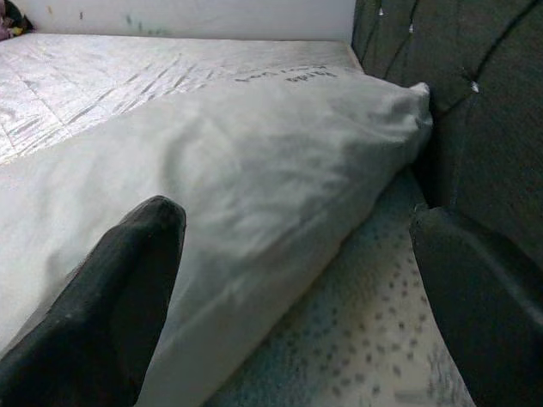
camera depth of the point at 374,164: 37 cm
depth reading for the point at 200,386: 21 cm
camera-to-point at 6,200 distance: 26 cm
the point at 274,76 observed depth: 43 cm
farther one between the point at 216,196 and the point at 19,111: the point at 19,111
